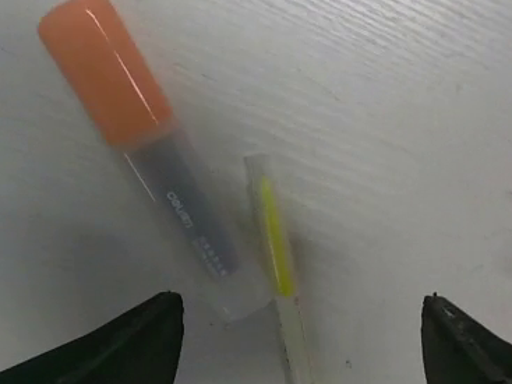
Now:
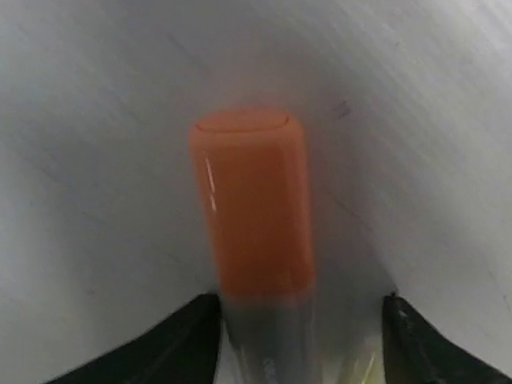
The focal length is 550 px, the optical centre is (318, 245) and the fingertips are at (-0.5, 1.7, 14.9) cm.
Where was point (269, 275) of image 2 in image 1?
[136, 112]
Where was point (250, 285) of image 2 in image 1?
[124, 129]
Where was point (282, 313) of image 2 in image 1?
[160, 143]
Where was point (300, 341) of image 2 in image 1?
[189, 167]
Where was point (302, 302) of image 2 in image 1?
[173, 130]
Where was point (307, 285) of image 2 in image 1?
[171, 116]
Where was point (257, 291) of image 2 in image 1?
[131, 132]
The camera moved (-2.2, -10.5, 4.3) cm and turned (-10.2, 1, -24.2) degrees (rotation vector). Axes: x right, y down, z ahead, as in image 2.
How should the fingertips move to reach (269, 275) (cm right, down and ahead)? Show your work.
Match in image 1: (136, 112)
Lens distortion: small
Corrected for the turn = (136, 112) rotated by (10.2, -1, 24.2) degrees = (209, -68)
Parallax in y = -68 - 275 = -343 px
Pixels from centre = -68 - 245 = -313 px
Depth = (focal length * move down - pixels from centre * move ahead) / parallax = (550 * (-10.5) - (-313) * 4.3) / (-343) = (-5775 - (-1345.9)) / (-343) = -4429.1 / (-343) = 12.9 cm
Right of the camera = (x - centre x) * depth / focal length = (269 - 318) * 12.9 / 550 = -1.1 cm
Down from the camera = (y - centre y) * depth / focal length = (275 - 245) * 12.9 / 550 = 0.7 cm
Offset = (right, down, depth) - fingertips = (-1.1, 0.7, 12.9) - (-0.5, 1.7, 14.9) = (-0.6, -1.0, -2.0) cm
Between the fingers? no
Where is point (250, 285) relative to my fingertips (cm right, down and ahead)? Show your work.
Match in image 1: (124, 129)
Lens distortion: small
Corrected for the turn = (124, 129) rotated by (10.2, -1, 24.2) degrees = (191, -55)
Parallax in y = -55 - 285 = -340 px
Pixels from centre = -55 - 245 = -300 px
Depth = (focal length * move down - pixels from centre * move ahead) / parallax = (550 * (-10.5) - (-300) * 4.3) / (-340) = (-5775 - (-1290)) / (-340) = -4485 / (-340) = 13.2 cm
Right of the camera = (x - centre x) * depth / focal length = (250 - 318) * 13.2 / 550 = -1.6 cm
Down from the camera = (y - centre y) * depth / focal length = (285 - 245) * 13.2 / 550 = 1.0 cm
Offset = (right, down, depth) - fingertips = (-1.6, 1.0, 13.2) - (-0.5, 1.7, 14.9) = (-1.1, -0.7, -1.7) cm
Between the fingers? no
